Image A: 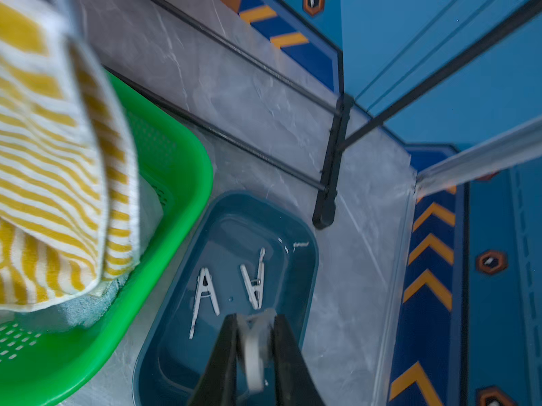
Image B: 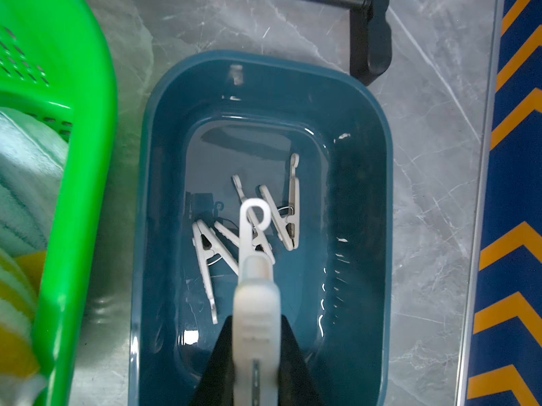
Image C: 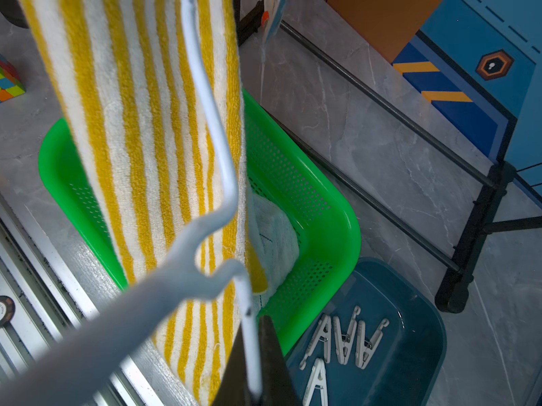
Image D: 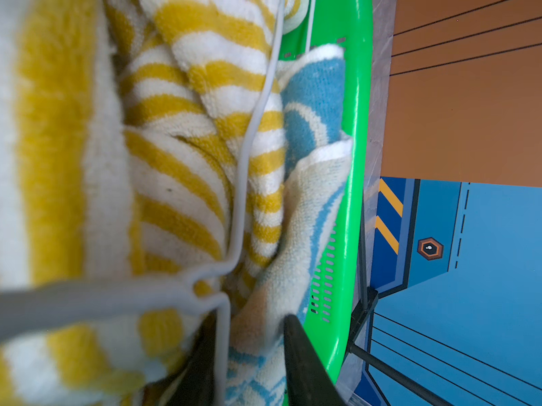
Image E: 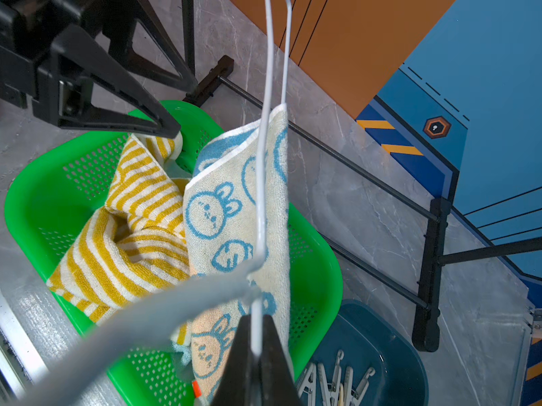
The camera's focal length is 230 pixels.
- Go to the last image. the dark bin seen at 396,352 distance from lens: 36.0 centimeters
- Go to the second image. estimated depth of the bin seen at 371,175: 18.2 centimeters
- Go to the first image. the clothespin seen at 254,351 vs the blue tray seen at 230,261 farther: the blue tray
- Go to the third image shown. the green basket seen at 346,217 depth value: 30.7 centimeters
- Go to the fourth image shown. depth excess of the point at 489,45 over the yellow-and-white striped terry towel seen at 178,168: 33.1 centimeters
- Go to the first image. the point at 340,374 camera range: 35.8 centimeters
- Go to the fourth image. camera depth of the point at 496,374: 47.0 centimeters
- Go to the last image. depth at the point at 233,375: 6.5 centimeters
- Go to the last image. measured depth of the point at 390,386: 36.4 centimeters
